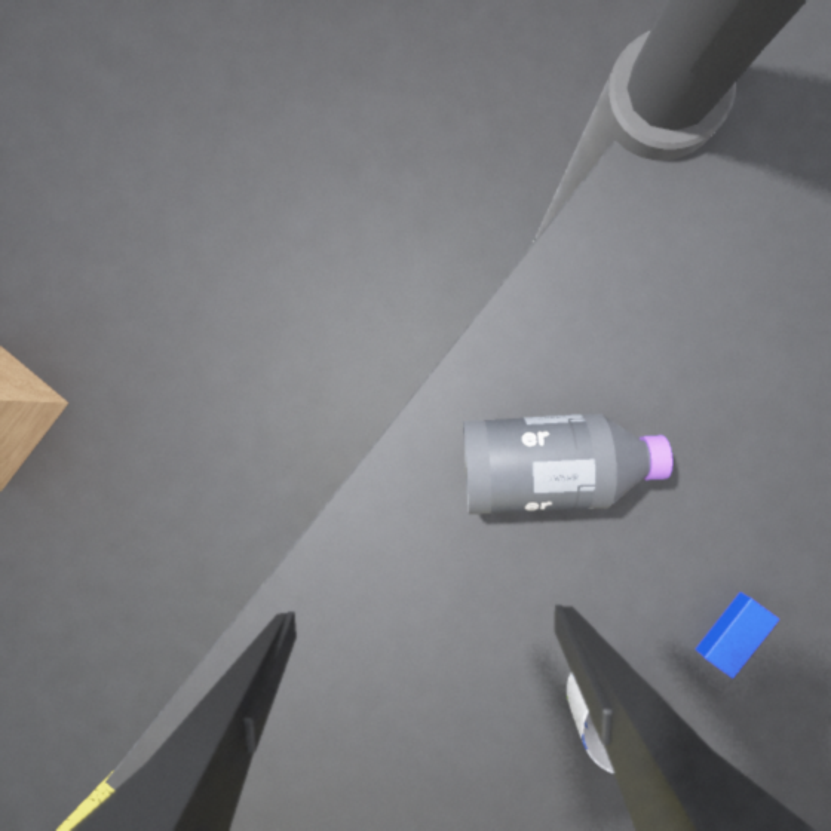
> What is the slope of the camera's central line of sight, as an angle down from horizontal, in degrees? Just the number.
86
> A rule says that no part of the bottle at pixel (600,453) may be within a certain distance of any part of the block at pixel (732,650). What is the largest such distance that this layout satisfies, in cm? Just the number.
11.2
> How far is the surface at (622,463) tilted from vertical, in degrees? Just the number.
55
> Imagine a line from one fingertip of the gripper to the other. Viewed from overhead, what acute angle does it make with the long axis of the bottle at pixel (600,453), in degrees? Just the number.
2
